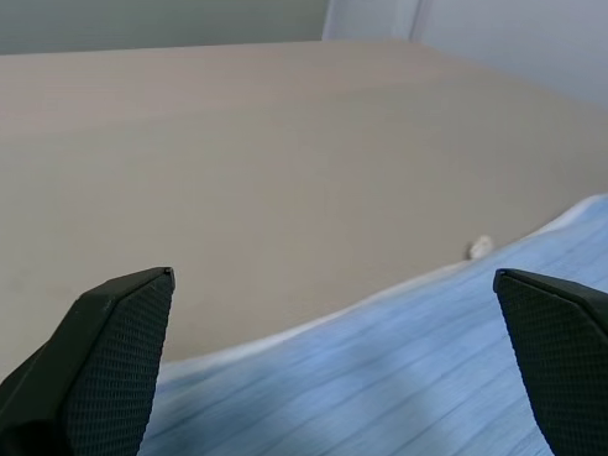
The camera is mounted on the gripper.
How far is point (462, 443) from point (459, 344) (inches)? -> 1.8 inches
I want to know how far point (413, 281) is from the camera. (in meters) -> 0.219 meters
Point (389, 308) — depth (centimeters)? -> 19.7 centimeters
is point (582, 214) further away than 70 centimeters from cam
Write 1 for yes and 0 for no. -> 0
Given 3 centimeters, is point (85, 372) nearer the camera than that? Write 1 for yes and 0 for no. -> 0
